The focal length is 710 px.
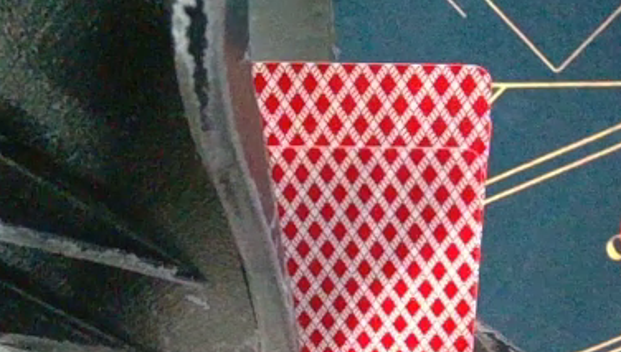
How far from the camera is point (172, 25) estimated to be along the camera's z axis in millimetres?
58

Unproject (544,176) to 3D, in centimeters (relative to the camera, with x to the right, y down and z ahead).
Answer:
(9.5, 0.0, 29.4)

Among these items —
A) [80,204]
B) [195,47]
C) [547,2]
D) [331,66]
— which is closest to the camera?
[195,47]

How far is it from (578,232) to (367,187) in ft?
0.69

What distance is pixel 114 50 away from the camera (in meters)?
0.07

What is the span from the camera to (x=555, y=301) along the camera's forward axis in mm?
297

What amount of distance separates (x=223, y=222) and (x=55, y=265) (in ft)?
0.08

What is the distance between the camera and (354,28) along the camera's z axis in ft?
0.95

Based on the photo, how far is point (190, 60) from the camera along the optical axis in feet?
0.20

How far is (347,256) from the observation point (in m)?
0.11

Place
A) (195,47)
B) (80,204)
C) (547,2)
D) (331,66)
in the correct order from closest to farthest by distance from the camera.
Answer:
(195,47) < (80,204) < (331,66) < (547,2)

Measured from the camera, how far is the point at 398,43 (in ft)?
0.95

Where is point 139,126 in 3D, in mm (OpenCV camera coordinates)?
(-18, -5, 75)

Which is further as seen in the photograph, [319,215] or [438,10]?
[438,10]

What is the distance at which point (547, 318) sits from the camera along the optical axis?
0.978 feet

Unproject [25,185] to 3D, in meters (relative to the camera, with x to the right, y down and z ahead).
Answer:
(-0.031, 0.001, 0.077)

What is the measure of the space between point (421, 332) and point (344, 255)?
0.059ft

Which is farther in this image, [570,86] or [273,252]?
[570,86]

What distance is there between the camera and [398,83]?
0.11 m

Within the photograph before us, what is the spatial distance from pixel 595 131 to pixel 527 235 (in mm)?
49

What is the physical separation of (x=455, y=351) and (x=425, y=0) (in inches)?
7.90

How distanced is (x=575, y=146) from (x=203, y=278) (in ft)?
0.78

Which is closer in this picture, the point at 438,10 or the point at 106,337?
the point at 106,337
